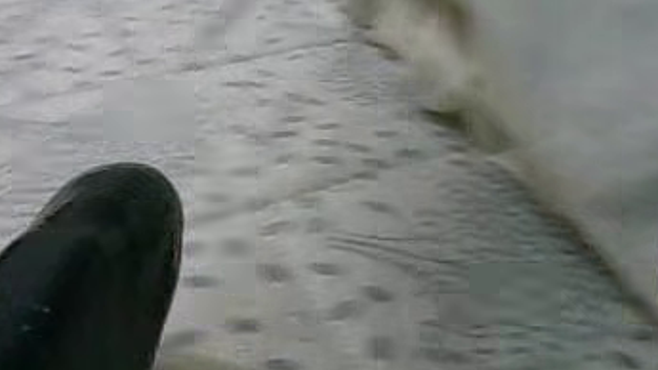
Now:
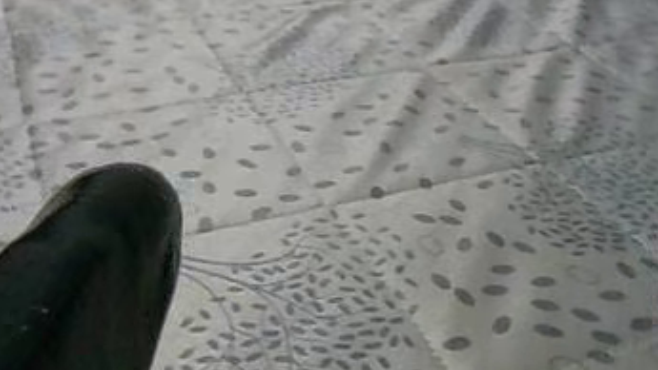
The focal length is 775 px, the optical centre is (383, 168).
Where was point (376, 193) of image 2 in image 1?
[193, 68]
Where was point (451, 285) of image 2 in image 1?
[248, 133]
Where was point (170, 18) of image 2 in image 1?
out of view
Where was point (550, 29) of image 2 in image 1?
out of view
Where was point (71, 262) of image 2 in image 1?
on the gripper
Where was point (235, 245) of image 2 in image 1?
[55, 110]
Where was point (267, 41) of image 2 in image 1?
out of view
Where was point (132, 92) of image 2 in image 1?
out of view
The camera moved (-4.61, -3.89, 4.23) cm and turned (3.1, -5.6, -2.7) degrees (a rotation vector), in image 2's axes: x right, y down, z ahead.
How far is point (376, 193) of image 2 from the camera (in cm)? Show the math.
Match in image 1: (193, 68)
Lens distortion: small
Corrected for the turn = (193, 68) rotated by (-3.1, 5.6, 2.7) degrees = (276, 105)
Disparity in x = 276 - 376 = -100 px
Pixels from centre = 276 - 383 = -107 px
Depth = (focal length × move right - pixels from centre × move ahead) / disparity = (775 × (-4.61) - (-107) × 4.23) / (-100) = (-3572.75 - (-452.61)) / (-100) = -3120.14 / (-100) = 31.2 cm
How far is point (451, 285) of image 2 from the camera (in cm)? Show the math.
Match in image 1: (248, 133)
Lens distortion: small
Corrected for the turn = (248, 133) rotated by (-3.1, 5.6, 2.7) degrees = (326, 171)
Disparity in x = 326 - 451 = -125 px
Pixels from centre = 326 - 383 = -57 px
Depth = (focal length × move right - pixels from centre × move ahead) / disparity = (775 × (-4.61) - (-57) × 4.23) / (-125) = (-3572.75 - (-241.11)) / (-125) = -3331.64 / (-125) = 26.7 cm
